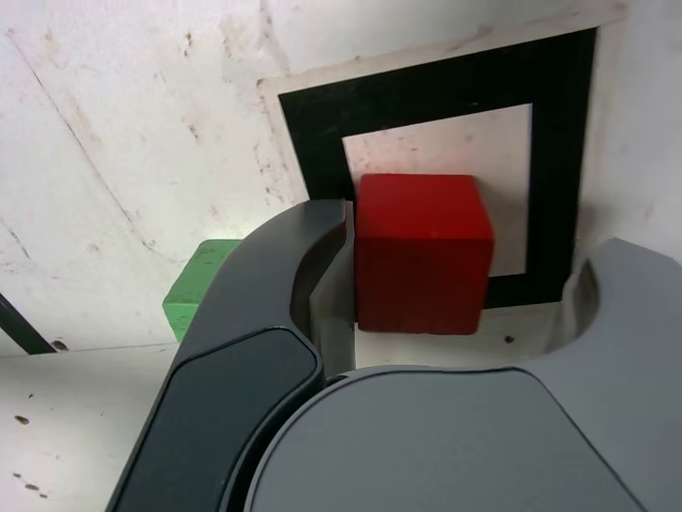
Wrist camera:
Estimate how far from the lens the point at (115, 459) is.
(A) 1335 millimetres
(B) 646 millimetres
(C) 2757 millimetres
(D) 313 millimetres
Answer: D
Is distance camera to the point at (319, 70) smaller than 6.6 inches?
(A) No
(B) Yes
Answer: B
